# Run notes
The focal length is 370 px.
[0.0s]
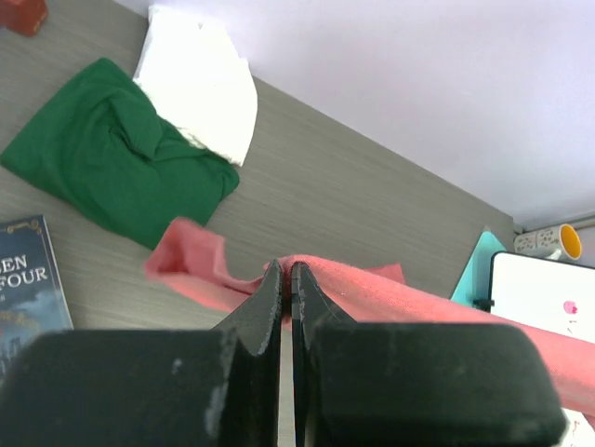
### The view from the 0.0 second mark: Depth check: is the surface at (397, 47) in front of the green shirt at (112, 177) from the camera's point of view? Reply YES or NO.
NO

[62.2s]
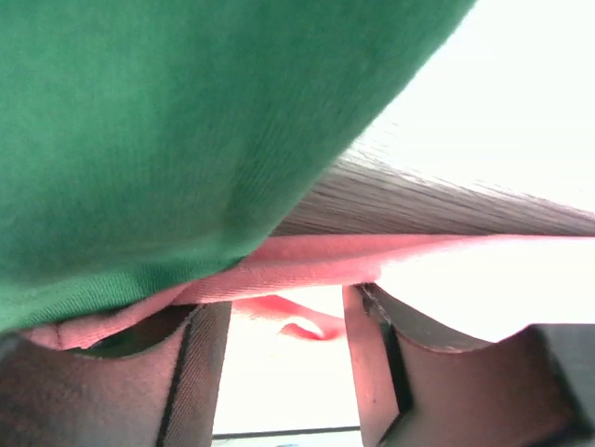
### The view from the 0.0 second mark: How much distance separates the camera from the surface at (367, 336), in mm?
34mm

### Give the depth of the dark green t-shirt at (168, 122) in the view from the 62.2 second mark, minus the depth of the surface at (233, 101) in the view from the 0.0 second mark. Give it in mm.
-519mm

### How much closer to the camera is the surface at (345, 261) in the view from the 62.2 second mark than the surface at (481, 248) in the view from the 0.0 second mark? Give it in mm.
719mm

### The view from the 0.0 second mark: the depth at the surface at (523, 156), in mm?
728mm

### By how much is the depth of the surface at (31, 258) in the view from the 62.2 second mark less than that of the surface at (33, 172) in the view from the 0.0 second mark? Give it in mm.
353mm

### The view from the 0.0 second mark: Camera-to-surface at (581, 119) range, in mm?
613mm

